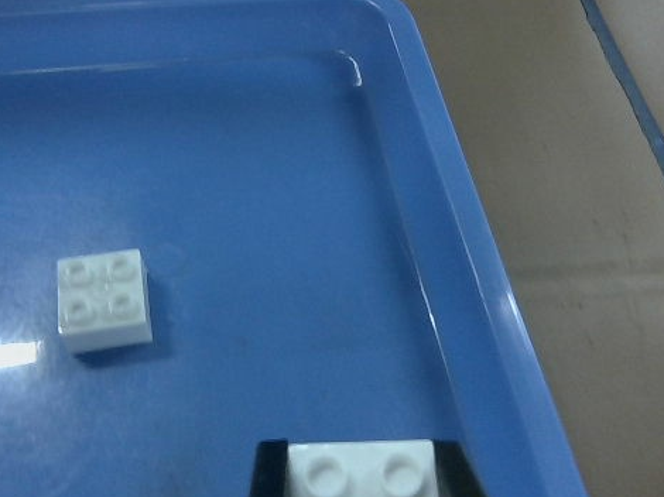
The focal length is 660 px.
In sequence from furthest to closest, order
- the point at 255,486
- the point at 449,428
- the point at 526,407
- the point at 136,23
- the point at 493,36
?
the point at 493,36 → the point at 136,23 → the point at 449,428 → the point at 526,407 → the point at 255,486

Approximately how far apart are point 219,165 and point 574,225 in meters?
0.17

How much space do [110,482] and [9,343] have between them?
0.07 meters

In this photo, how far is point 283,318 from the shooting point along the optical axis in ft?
0.90

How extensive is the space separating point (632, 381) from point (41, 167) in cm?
27.6

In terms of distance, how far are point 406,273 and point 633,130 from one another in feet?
0.51

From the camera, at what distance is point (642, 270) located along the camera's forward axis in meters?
0.31

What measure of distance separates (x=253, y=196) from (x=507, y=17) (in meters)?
0.20

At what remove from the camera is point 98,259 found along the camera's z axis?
10.13 inches

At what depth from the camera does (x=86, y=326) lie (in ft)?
0.80

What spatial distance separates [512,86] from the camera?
0.36 meters

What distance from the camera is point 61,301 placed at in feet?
0.81

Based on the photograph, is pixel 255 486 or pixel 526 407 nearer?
pixel 255 486

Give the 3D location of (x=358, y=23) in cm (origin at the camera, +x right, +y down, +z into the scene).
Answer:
(1.4, -11.7, 34.2)

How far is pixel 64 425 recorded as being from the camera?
0.799 feet

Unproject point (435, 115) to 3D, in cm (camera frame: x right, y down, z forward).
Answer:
(4.7, -6.1, 30.1)

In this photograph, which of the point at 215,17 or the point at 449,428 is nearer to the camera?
the point at 449,428

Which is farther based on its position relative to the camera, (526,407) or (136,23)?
(136,23)

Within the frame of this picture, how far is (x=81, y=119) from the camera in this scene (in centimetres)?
31.5

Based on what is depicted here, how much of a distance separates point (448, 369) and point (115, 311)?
0.440ft

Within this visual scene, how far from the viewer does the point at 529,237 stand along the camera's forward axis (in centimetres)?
30.9

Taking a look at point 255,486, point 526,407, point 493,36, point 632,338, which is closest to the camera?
point 255,486

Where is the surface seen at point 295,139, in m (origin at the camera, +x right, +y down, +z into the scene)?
(-0.018, -0.054, 0.323)
